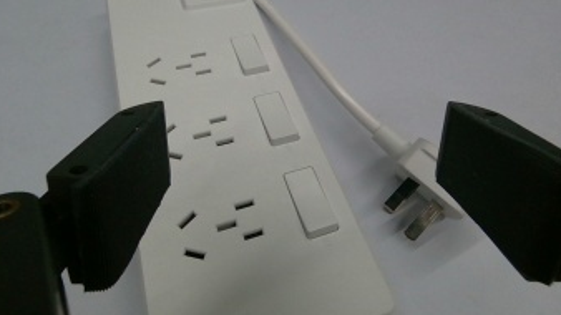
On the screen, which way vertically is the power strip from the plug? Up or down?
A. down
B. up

A. down

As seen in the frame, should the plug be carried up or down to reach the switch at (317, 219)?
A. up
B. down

B. down

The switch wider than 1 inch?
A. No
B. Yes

A. No

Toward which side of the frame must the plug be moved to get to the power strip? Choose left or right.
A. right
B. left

B. left

